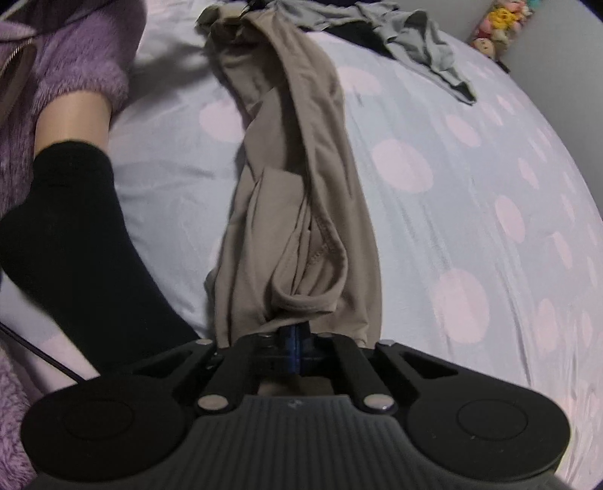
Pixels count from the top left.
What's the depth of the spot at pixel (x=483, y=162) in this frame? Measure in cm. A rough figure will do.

35 cm

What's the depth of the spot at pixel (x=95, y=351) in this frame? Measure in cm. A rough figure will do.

15 cm

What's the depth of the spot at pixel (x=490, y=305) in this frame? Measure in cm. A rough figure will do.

25 cm

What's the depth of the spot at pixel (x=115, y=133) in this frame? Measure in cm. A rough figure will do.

22 cm

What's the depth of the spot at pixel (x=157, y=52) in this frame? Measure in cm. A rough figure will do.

28 cm

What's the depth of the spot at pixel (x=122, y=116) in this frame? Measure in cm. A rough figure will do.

23 cm

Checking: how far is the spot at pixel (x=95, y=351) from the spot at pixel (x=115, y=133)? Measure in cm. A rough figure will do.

21 cm

